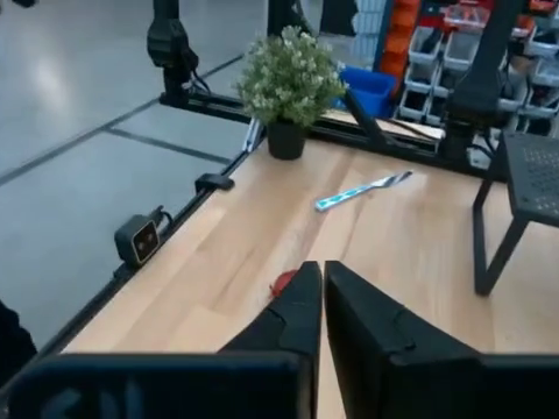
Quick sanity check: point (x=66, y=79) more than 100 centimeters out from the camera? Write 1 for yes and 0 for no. 1
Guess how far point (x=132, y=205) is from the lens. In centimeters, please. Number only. 191.2
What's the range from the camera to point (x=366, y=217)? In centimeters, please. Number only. 57.8
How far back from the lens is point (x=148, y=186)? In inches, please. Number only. 80.7
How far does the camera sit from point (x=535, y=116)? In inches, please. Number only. 79.0
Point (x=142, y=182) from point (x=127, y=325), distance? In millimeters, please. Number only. 1797
